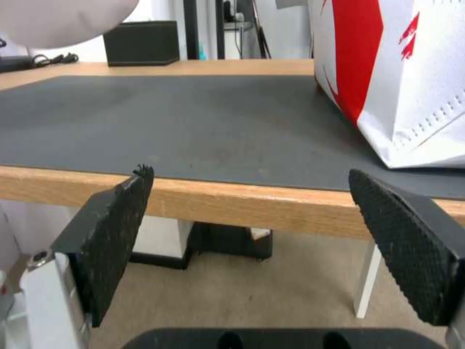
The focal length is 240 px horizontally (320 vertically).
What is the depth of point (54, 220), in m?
1.218
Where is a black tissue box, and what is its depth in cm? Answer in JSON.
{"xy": [134, 42], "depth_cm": 72.6}
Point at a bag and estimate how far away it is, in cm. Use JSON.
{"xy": [390, 56], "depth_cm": 18.7}
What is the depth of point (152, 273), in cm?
117.8
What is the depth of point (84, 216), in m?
0.087
